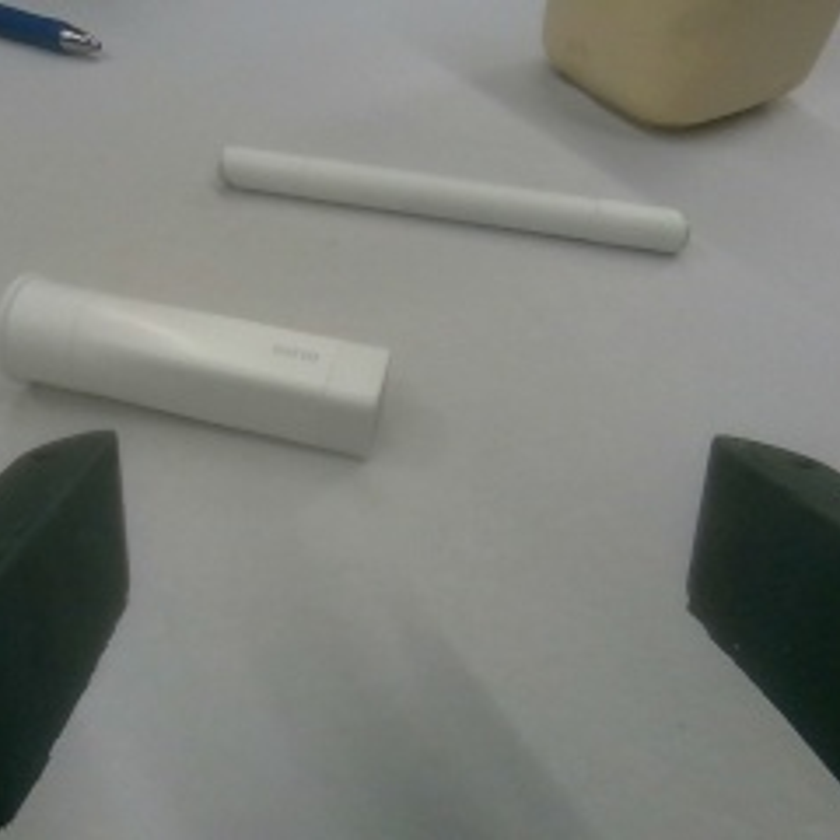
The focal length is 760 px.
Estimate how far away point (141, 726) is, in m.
0.139
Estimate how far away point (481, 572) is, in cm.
16.2
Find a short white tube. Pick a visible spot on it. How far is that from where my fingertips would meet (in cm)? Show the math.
Where the fingertips would meet: pixel (398, 464), depth ≈ 11.2 cm
Short white tube: pixel (194, 362), depth ≈ 17.0 cm
Ahead = object depth − fingertip depth = 17.0 − 11.2 = 5.8 cm
Right of the fingertips ≈ -4.1 cm
Down from the fingertips ≈ -1.9 cm
Distance = √(ahead² + right² + down²) = √(5.8² + (-4.1)² + (-1.9)²) = 7.4 cm
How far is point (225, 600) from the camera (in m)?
0.156
